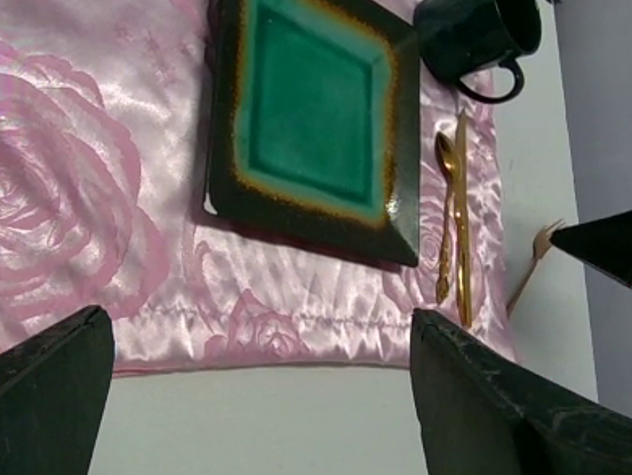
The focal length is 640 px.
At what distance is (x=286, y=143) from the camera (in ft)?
1.447

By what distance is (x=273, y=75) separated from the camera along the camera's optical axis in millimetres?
441

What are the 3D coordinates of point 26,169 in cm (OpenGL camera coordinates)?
(-14.5, 3.4, -31.1)

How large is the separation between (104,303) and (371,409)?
0.770 ft

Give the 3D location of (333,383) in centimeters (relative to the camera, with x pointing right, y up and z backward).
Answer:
(1.2, -10.4, -45.3)

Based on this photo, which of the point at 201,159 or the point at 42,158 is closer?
the point at 42,158

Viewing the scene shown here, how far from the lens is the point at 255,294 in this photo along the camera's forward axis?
0.401m

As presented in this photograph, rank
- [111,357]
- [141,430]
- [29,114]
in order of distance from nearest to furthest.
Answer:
[111,357] → [29,114] → [141,430]

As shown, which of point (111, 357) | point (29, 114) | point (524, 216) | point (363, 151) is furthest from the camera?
point (524, 216)

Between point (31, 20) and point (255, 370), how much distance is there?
24.0 centimetres

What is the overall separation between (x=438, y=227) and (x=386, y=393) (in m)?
0.161

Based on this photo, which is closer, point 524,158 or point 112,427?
point 112,427

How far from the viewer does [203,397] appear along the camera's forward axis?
37.2 centimetres

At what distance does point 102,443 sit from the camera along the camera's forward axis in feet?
1.060

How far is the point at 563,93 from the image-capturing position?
849mm

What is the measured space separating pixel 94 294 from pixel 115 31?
0.502 feet

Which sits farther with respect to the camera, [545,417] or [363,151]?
[363,151]

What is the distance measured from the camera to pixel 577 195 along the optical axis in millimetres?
881

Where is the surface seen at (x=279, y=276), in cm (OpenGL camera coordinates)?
(-2.4, -2.6, -41.9)

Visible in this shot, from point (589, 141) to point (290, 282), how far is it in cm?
61.5

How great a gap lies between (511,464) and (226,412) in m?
0.319

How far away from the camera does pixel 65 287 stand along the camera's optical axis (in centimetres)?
31.4

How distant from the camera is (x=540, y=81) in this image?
80.0 cm
